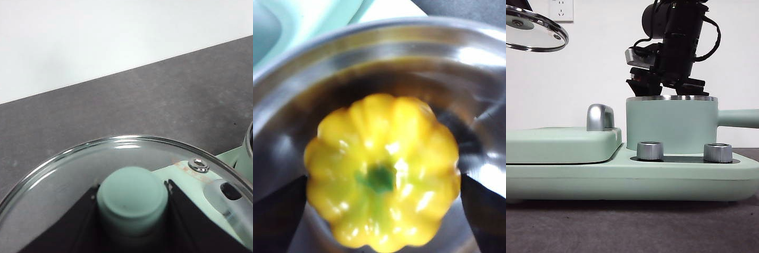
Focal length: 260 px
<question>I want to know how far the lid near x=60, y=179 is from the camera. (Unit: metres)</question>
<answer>0.165</answer>
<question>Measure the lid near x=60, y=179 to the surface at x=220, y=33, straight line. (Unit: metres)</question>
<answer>0.725</answer>
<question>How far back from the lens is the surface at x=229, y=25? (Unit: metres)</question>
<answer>0.738</answer>
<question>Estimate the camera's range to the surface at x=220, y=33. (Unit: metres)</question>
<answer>0.744</answer>
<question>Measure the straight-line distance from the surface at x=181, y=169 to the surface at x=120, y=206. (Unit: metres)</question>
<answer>0.083</answer>
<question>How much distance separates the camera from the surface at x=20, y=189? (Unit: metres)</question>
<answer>0.157</answer>
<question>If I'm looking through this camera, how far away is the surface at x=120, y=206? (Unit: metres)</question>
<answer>0.100</answer>
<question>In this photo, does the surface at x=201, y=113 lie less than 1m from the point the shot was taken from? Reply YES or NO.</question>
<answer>YES.</answer>
